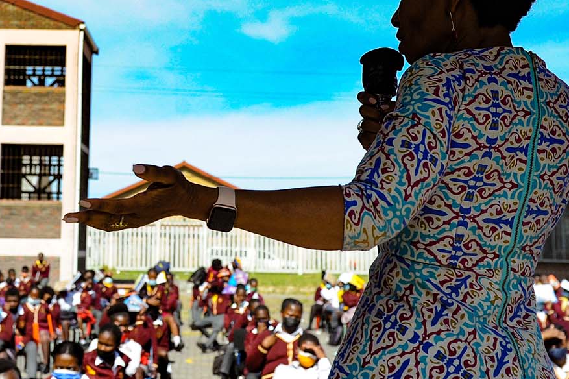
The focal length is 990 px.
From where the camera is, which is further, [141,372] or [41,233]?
[41,233]

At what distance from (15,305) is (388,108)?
48.2 ft

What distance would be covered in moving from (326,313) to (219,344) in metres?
2.58

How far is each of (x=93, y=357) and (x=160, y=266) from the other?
1702 centimetres

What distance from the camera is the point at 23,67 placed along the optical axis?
31585 mm

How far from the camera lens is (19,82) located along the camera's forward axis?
3149 centimetres

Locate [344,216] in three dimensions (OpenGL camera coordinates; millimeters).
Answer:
(85, -37, -1450)

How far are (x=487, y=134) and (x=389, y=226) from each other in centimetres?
25

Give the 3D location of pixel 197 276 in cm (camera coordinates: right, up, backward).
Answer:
(-247, -245, -2823)

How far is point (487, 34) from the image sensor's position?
1745 mm

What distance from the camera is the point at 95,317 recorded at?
1843 centimetres

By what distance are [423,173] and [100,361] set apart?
8272 mm

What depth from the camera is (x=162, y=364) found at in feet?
50.7

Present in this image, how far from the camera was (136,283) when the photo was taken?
2848 centimetres

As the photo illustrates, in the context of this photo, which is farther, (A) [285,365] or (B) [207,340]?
(B) [207,340]

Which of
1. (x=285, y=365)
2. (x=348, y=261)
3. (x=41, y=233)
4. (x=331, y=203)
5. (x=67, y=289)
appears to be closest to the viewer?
(x=331, y=203)

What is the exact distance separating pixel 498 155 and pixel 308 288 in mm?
36005

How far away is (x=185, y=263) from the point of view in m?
39.9

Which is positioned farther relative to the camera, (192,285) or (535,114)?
(192,285)

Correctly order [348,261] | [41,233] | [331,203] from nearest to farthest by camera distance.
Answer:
1. [331,203]
2. [41,233]
3. [348,261]

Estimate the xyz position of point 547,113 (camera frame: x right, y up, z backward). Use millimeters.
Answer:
(432, 128, -1698)

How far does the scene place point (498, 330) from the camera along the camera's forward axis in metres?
1.62

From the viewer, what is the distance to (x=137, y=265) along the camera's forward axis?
39842mm
